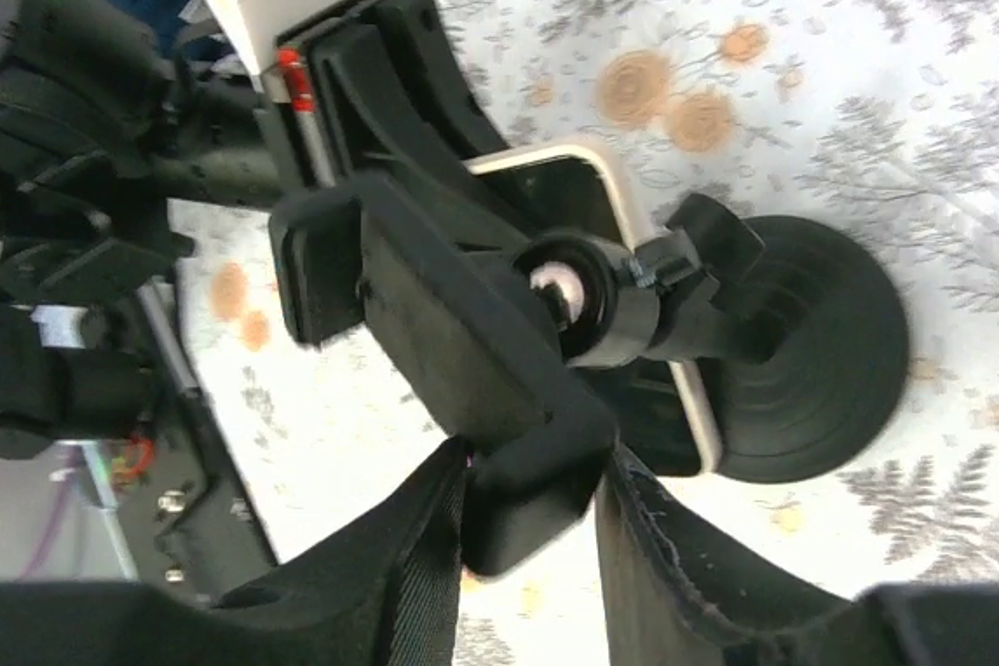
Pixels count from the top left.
the phone distance along gripper axis (inches):
4.9
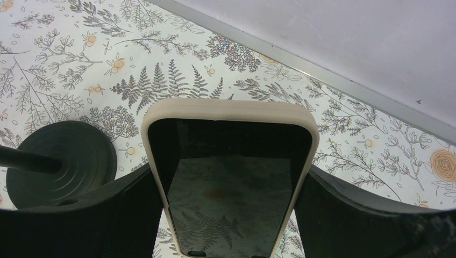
the round-based stand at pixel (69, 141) distance along gripper axis (inches):
3.0
